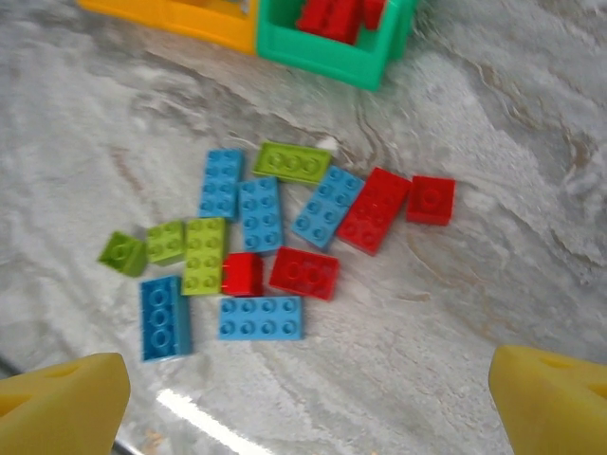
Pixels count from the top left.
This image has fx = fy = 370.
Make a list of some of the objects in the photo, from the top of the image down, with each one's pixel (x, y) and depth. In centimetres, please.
1. red toy brick: [338, 20]; 32.7 cm
2. green plastic bin: [362, 64]; 30.1 cm
3. green toy brick: [287, 162]; 32.5 cm
4. blue toy brick: [223, 168]; 32.0 cm
5. red toy brick: [431, 199]; 27.7 cm
6. blue toy brick: [260, 208]; 30.5 cm
7. blue toy brick: [325, 209]; 29.3 cm
8. red toy brick: [369, 219]; 28.5 cm
9. green toy brick: [206, 238]; 30.7 cm
10. green toy brick: [166, 245]; 30.9 cm
11. green toy brick: [124, 253]; 31.4 cm
12. red toy brick: [300, 272]; 28.0 cm
13. red toy brick: [243, 272]; 27.8 cm
14. blue toy brick: [280, 318]; 27.5 cm
15. blue toy brick: [165, 318]; 29.1 cm

